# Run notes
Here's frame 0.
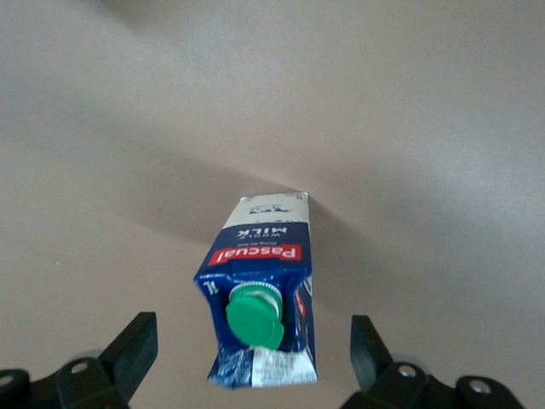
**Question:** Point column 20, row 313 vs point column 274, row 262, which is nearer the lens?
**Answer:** point column 274, row 262

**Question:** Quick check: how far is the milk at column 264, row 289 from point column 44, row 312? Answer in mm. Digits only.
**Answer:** 397

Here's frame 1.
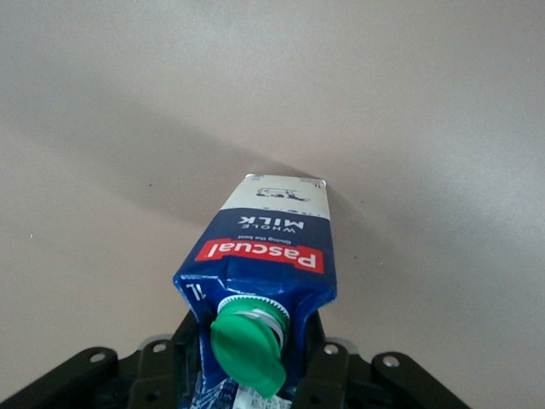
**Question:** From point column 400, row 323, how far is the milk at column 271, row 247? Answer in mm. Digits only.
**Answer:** 255

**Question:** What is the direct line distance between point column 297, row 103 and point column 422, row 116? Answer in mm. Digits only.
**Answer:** 108

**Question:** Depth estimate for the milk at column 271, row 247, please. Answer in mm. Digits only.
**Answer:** 156

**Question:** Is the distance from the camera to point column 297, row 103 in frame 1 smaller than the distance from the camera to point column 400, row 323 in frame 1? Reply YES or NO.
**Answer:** YES.

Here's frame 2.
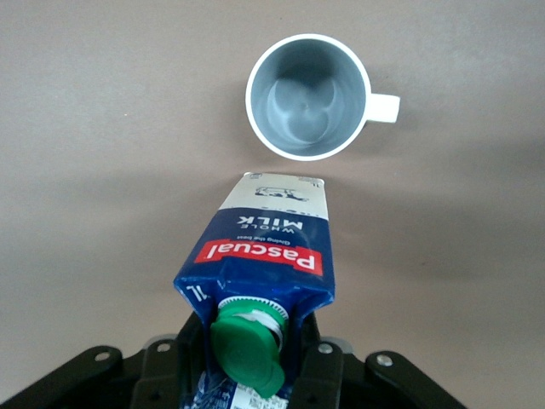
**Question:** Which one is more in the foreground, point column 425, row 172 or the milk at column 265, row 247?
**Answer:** milk at column 265, row 247

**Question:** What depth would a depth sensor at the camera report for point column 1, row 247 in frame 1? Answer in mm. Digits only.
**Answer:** 364

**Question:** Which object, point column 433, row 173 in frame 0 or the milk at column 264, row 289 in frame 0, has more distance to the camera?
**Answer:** point column 433, row 173 in frame 0

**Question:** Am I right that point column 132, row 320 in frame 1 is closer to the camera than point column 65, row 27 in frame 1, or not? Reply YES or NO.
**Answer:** NO.

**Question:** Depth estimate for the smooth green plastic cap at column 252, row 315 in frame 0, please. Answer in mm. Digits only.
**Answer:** 176

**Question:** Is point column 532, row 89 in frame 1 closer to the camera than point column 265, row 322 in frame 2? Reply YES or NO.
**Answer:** NO.

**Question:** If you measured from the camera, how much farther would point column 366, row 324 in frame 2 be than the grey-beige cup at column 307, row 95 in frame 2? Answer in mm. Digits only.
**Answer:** 52

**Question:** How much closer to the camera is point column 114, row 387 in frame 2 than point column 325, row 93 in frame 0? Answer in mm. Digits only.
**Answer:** 232

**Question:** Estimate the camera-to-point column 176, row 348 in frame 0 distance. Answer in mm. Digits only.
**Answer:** 431

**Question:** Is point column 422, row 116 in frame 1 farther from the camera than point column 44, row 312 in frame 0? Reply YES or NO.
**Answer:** NO.

